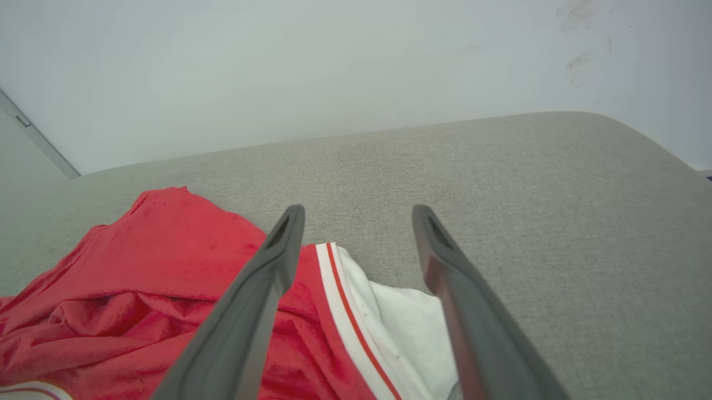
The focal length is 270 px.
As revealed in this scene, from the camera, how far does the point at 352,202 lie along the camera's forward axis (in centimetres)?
30.4

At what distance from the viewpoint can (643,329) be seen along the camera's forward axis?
0.167m

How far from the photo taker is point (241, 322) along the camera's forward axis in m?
0.062

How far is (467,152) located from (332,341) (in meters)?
0.282

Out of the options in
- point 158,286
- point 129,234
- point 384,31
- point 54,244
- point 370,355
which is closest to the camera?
point 370,355

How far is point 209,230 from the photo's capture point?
30.3cm

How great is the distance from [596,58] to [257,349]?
72.3 cm

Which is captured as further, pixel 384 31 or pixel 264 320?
pixel 384 31

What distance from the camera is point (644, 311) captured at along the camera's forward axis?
17.4 centimetres

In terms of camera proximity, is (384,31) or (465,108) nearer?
(384,31)

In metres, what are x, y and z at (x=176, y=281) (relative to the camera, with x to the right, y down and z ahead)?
(-0.157, 0.076, 0.234)

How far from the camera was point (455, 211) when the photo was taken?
27.0 centimetres

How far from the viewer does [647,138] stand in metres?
0.335

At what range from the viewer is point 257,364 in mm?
63

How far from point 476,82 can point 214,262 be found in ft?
1.875

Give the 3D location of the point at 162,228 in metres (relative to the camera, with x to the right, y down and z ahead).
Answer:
(-0.227, 0.039, 0.316)

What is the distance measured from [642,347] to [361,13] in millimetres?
578

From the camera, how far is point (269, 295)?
0.236 ft

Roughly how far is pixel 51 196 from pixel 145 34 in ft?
1.244

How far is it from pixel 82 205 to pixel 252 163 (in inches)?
11.66

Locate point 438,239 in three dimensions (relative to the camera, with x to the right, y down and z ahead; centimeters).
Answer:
(2.8, 1.4, 9.1)

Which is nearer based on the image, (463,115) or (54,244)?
(54,244)

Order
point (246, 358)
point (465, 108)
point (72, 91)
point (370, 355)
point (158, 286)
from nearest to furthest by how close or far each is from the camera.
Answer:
1. point (246, 358)
2. point (370, 355)
3. point (158, 286)
4. point (465, 108)
5. point (72, 91)
